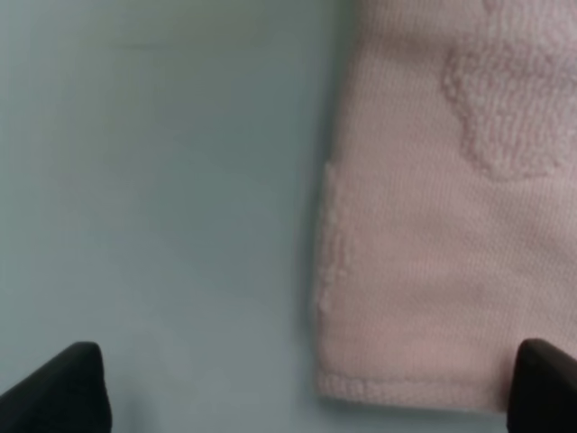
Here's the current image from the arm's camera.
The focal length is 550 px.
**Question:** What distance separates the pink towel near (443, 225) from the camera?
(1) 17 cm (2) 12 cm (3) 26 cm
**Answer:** (2)

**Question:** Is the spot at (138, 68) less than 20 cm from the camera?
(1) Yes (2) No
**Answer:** (1)

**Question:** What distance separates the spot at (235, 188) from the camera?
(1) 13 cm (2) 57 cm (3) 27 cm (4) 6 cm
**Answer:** (1)

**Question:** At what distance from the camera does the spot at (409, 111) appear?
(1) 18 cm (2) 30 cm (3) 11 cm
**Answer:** (3)

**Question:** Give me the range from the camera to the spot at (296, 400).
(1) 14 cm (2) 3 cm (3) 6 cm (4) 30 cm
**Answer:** (1)

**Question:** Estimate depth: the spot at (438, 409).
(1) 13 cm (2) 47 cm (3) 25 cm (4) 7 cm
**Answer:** (1)

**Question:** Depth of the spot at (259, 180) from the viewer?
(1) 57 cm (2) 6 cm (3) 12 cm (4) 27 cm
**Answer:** (3)

